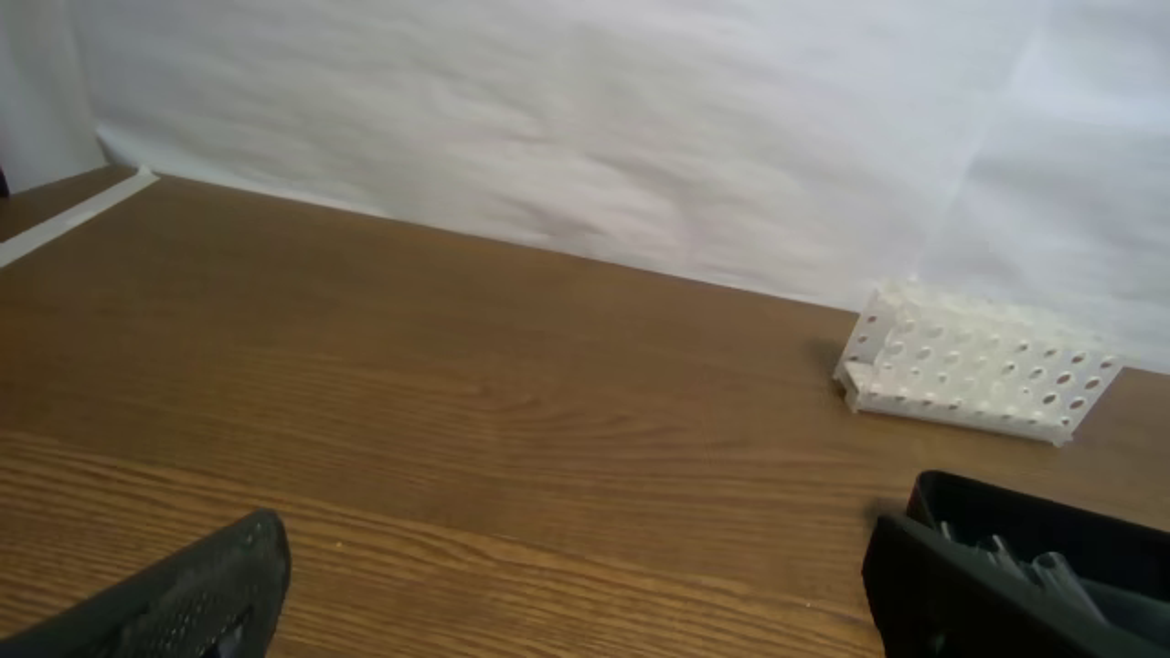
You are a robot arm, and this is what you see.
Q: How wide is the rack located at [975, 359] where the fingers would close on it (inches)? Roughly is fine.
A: Approx. 4 in.
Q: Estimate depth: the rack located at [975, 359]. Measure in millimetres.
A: Approx. 439 mm.
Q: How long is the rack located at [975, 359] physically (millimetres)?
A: Approx. 188 mm.
